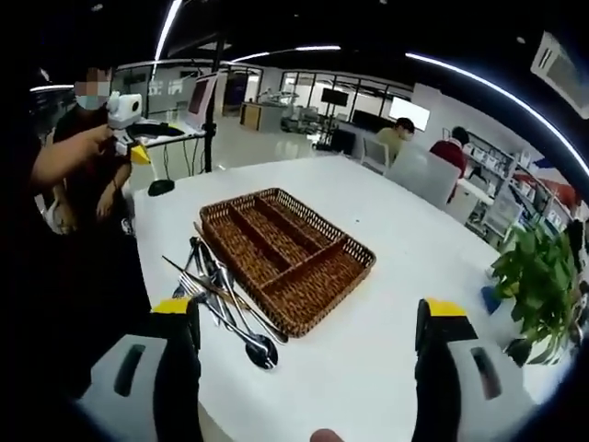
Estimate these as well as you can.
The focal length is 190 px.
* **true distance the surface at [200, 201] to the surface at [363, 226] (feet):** 1.7
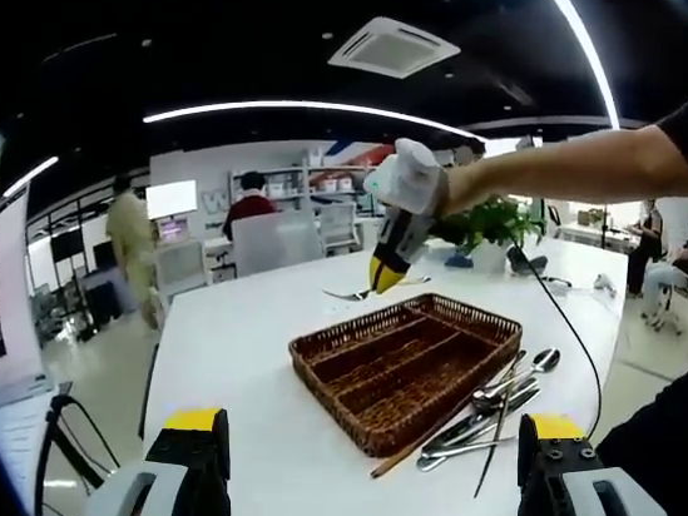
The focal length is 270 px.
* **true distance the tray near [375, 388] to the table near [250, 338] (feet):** 1.2
